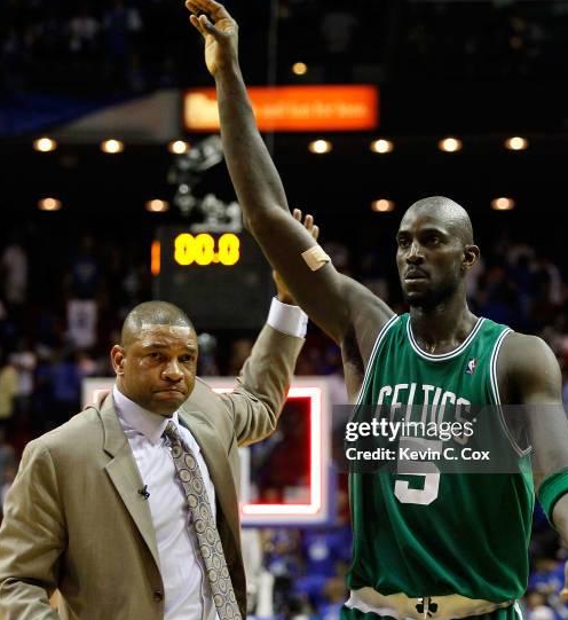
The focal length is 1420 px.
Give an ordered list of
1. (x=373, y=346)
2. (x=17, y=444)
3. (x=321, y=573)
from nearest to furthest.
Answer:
(x=373, y=346) → (x=321, y=573) → (x=17, y=444)

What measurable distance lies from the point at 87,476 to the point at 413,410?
3.43 ft

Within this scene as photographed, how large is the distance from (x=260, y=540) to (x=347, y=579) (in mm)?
7751

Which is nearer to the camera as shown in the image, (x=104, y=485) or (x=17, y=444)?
(x=104, y=485)

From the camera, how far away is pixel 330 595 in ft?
41.0

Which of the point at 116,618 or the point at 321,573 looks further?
the point at 321,573

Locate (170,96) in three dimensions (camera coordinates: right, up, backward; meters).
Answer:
(-1.35, 2.53, -16.91)

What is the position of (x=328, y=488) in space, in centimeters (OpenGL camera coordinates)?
(23, -93, -735)

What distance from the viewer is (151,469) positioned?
4.43 metres

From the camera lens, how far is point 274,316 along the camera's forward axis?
5.19 meters

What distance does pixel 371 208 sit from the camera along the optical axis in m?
22.0

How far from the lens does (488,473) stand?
3839mm

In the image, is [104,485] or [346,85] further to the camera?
[346,85]

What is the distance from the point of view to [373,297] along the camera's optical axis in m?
4.21

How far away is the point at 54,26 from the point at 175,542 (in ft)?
51.2

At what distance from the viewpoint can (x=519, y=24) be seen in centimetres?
1808

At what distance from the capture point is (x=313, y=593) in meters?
12.8

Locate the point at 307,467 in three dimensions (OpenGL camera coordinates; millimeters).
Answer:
(128, -856, -7734)

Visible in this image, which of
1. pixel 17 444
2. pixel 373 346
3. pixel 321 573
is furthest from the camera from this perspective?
pixel 17 444

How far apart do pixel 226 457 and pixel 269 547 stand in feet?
26.9

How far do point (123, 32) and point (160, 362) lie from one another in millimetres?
14967

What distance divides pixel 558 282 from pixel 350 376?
15.5 meters

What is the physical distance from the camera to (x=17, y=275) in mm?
20498
